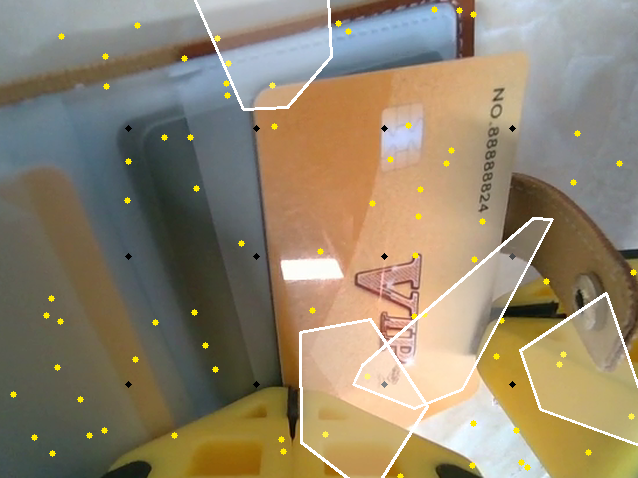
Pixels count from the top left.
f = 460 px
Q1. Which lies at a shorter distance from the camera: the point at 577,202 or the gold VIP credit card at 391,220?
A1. gold VIP credit card at 391,220

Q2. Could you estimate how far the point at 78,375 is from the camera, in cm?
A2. 6.8

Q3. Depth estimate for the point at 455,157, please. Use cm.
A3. 8.8

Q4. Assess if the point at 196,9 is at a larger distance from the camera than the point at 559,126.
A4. Nope.

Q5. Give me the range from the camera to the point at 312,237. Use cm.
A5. 8.0

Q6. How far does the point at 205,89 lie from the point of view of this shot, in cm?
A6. 6.5

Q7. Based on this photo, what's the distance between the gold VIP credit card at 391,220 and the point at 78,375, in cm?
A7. 5.9

